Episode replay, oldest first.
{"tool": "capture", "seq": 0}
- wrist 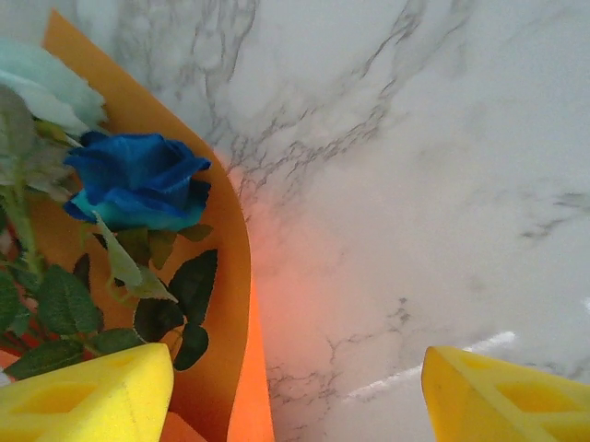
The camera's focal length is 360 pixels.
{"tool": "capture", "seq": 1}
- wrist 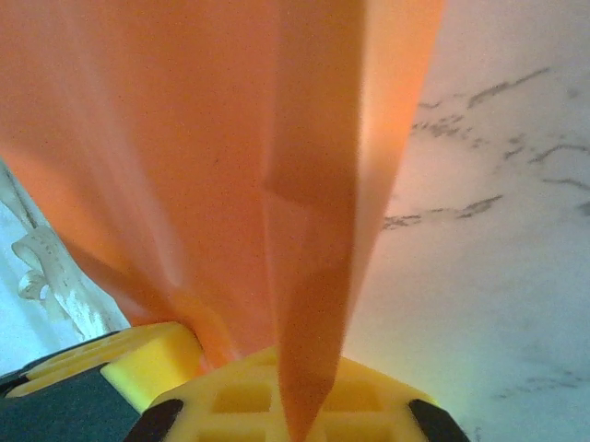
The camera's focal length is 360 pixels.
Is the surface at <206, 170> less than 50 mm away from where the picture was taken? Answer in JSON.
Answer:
{"value": false}
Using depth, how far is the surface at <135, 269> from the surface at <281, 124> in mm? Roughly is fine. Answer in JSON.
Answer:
{"value_mm": 111}
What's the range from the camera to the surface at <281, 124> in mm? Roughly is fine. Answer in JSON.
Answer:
{"value_mm": 90}
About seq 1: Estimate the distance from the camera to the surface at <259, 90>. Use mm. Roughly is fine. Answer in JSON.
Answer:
{"value_mm": 92}
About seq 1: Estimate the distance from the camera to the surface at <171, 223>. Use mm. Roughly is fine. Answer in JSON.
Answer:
{"value_mm": 135}
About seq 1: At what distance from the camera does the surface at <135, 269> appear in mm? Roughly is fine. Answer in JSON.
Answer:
{"value_mm": 164}
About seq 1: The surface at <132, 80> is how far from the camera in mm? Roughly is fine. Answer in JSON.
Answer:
{"value_mm": 117}
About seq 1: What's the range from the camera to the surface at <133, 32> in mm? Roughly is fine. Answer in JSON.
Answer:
{"value_mm": 108}
